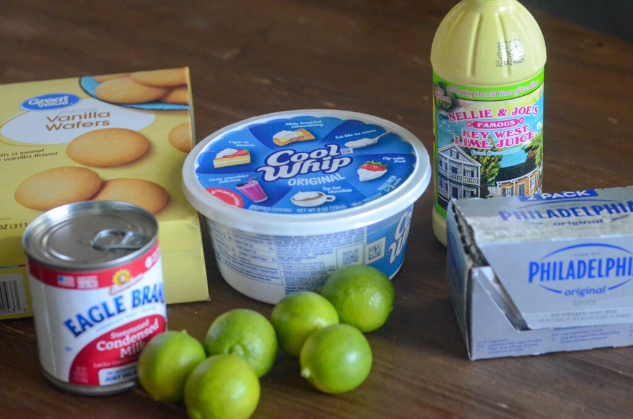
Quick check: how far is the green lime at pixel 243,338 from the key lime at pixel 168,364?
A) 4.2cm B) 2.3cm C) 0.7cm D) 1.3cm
A) 4.2cm
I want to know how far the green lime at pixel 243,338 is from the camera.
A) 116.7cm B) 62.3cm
B) 62.3cm
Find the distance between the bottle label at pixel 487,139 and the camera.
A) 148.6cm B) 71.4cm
B) 71.4cm
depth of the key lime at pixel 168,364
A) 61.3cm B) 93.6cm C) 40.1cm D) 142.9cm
A) 61.3cm
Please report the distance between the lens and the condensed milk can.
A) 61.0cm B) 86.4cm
A) 61.0cm
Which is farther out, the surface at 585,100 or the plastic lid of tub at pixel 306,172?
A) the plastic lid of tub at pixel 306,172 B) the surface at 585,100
B) the surface at 585,100
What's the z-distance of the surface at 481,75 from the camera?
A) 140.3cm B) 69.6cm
B) 69.6cm
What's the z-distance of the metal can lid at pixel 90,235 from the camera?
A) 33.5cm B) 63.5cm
B) 63.5cm
